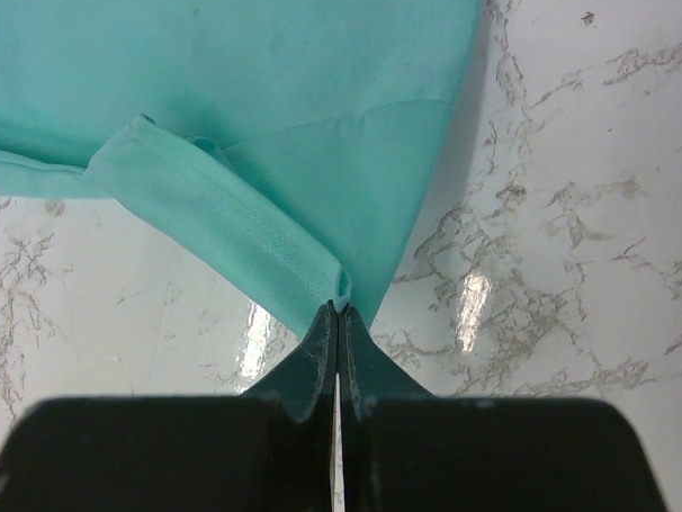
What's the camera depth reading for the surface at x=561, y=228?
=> about 198 mm
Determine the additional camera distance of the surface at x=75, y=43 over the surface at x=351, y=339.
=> about 124 mm
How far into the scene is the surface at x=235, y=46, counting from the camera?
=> about 219 mm
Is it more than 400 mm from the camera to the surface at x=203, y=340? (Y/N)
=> N
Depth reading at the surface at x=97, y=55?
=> about 234 mm
